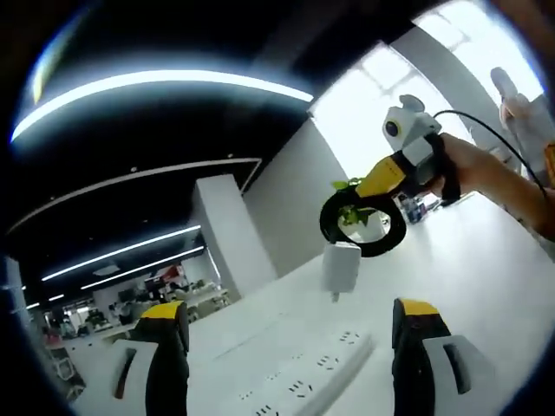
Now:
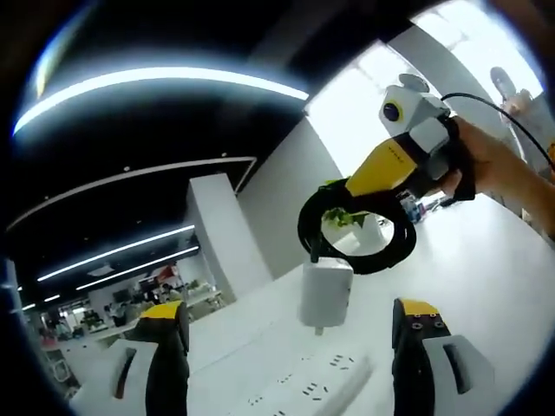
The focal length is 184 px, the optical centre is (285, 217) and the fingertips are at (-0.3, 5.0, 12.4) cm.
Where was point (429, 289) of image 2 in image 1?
[429, 282]
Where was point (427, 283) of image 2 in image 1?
[427, 277]
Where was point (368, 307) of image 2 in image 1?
[371, 294]
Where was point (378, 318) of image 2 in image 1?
[380, 305]
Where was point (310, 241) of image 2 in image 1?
[329, 230]
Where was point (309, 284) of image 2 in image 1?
[327, 260]
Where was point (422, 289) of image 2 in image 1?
[421, 280]
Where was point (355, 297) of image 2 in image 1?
[360, 282]
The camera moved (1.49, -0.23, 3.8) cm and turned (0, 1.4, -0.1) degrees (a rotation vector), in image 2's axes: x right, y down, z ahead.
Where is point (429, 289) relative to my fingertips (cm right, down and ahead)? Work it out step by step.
Same point in image 1: (429, 282)
Lens distortion: too large to triangulate
Depth ≈ 20.8 cm
Right of the camera ≈ 22.9 cm
Down from the camera ≈ 11.5 cm
From the fingertips = (right, down, depth) - fingertips = (22.9, 11.5, 20.8) - (-0.3, 5.0, 12.4) = (23.2, 6.5, 8.4) cm
Would closing now pinch that exact spot? no
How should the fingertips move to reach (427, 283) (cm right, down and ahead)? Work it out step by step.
Same point in image 1: (427, 277)
Lens distortion: too large to triangulate
Depth ≈ 22.6 cm
Right of the camera ≈ 24.0 cm
Down from the camera ≈ 11.2 cm
From the fingertips = (right, down, depth) - fingertips = (24.0, 11.2, 22.6) - (-0.3, 5.0, 12.4) = (24.3, 6.2, 10.2) cm
Would closing now pinch that exact spot? no
